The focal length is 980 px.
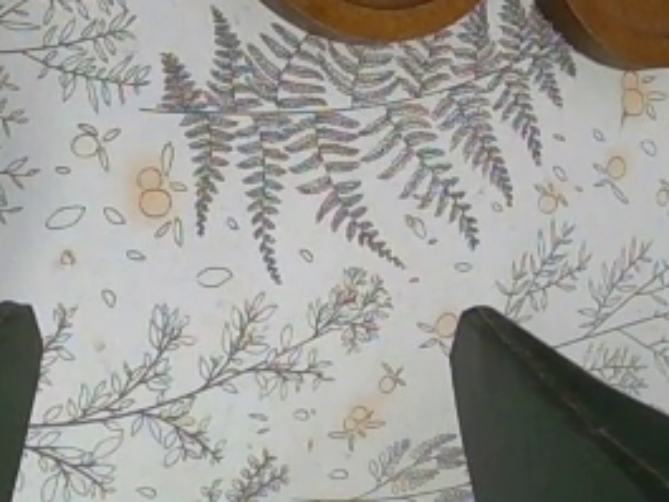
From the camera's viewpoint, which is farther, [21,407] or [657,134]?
[657,134]

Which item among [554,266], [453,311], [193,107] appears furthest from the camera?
[554,266]

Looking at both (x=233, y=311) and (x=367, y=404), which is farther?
(x=367, y=404)

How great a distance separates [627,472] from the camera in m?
0.09

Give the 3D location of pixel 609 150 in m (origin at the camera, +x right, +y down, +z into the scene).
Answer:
(0.094, -0.035, 0.344)

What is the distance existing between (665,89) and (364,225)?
0.14 m

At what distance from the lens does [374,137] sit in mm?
291

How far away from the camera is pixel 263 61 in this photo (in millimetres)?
269

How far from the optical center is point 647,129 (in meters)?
0.35

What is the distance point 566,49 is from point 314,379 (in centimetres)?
13.9

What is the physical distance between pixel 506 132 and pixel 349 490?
4.82 inches

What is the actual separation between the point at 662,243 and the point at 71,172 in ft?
0.72

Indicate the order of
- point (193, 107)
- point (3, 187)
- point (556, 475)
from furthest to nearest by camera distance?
1. point (193, 107)
2. point (3, 187)
3. point (556, 475)

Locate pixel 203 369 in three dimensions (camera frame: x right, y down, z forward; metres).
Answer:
(-0.036, 0.032, 0.268)

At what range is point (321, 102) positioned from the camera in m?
0.28

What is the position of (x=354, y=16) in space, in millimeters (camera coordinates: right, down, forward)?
(5, -65, 272)

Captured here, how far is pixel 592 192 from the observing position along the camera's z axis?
34.1cm

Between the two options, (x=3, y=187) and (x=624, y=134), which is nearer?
(x=3, y=187)

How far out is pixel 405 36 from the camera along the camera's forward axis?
28.1cm

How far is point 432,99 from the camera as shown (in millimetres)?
301

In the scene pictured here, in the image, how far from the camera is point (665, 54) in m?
0.34

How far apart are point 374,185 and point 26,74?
107 millimetres
